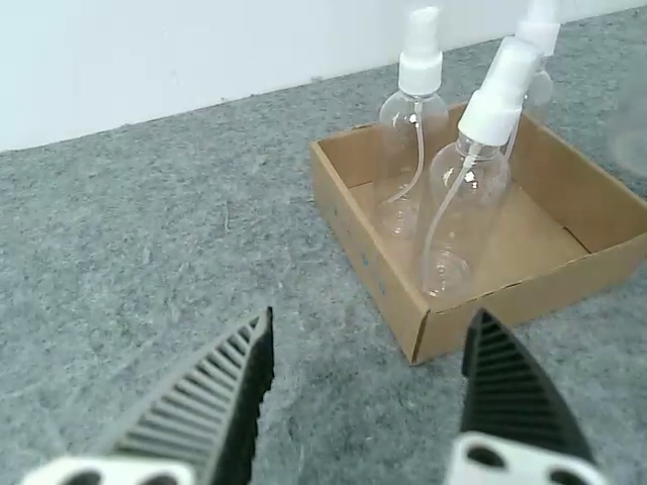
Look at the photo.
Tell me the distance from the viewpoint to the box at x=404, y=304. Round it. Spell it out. Twenty-five centimetres
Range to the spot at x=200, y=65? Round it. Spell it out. Forty-five centimetres
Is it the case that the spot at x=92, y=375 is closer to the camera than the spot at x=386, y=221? Yes
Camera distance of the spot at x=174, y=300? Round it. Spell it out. Thirty-two centimetres
